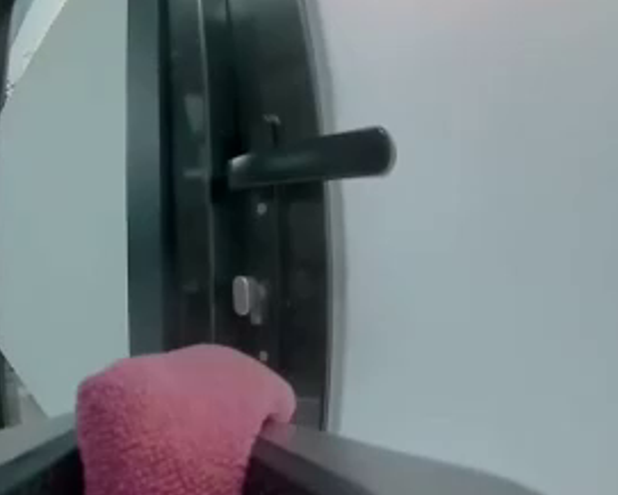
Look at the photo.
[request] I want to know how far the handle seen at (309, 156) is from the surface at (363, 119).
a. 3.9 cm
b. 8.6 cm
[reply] b. 8.6 cm
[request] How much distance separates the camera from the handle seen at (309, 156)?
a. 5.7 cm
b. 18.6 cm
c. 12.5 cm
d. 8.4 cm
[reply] b. 18.6 cm
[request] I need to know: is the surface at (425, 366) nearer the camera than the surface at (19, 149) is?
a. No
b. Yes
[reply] b. Yes
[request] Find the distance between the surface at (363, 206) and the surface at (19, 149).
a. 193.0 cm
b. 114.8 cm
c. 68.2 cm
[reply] b. 114.8 cm
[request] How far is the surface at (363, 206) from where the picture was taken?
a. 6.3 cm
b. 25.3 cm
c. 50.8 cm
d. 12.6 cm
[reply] b. 25.3 cm
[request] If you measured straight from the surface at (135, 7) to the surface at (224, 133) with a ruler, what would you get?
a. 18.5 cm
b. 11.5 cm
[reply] a. 18.5 cm
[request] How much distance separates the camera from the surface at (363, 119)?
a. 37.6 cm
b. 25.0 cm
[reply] b. 25.0 cm
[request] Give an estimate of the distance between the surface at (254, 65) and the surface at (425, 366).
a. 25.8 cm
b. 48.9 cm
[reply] a. 25.8 cm
